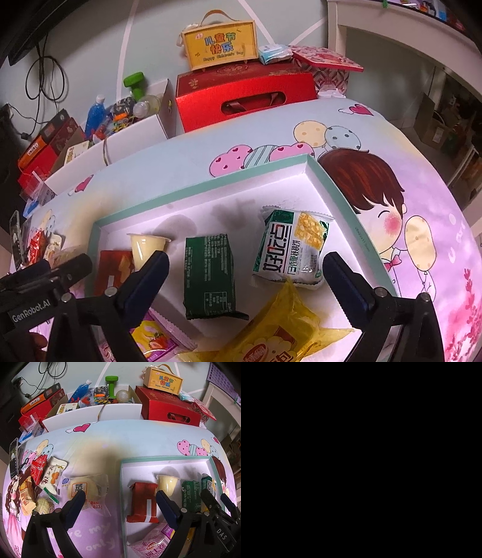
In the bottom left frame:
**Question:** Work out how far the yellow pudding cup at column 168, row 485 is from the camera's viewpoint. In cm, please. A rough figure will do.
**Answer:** 15

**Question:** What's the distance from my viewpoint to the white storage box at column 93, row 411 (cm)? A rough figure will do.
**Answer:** 27

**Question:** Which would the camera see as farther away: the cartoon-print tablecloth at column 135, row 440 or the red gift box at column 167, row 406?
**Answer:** red gift box

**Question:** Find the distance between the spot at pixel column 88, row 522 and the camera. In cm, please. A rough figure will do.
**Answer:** 15

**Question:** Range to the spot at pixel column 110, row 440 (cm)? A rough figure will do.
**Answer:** 23

